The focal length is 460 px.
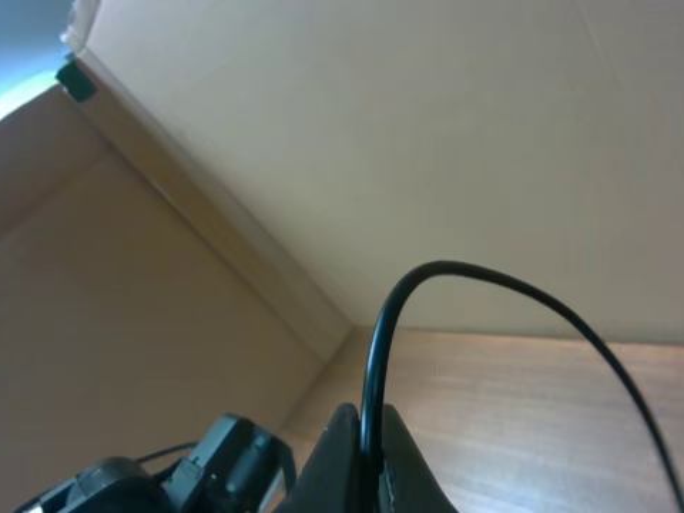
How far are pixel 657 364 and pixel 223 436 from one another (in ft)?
1.623

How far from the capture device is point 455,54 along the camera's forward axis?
1.421 ft

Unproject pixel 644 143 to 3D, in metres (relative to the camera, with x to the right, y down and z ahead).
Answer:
(0.267, -0.100, 0.389)

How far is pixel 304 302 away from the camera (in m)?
1.034

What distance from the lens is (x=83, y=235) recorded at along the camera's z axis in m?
0.830

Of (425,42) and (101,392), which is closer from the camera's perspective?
(425,42)

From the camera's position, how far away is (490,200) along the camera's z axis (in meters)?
0.548

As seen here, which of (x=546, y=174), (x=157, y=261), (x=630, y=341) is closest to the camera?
(x=546, y=174)

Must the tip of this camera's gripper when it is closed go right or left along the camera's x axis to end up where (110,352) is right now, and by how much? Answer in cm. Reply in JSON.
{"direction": "left", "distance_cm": 41.1}

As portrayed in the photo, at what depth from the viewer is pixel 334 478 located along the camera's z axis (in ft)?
0.208

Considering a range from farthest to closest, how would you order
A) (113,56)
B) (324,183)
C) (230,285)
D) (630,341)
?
(230,285)
(113,56)
(324,183)
(630,341)

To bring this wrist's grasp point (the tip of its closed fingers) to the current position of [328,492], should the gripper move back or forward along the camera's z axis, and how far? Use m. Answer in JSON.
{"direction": "back", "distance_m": 0.035}

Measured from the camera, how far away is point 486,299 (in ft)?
2.334

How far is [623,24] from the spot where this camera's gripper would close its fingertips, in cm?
37.9

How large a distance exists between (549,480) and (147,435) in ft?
2.235

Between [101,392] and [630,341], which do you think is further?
[101,392]

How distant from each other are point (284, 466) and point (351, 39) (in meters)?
0.422

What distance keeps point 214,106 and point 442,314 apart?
516mm

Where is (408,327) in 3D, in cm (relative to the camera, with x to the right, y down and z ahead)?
(13.7, 14.4, 94.0)

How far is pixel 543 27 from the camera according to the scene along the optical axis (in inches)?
14.51

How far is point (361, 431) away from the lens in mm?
79

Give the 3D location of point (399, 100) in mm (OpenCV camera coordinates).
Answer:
(65, -175, 514)

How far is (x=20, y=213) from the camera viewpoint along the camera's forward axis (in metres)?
0.784

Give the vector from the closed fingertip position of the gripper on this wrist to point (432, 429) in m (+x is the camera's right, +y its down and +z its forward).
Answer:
(0.132, 0.227, 0.596)

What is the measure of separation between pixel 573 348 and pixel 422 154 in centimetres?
34.5

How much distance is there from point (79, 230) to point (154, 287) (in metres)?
0.159
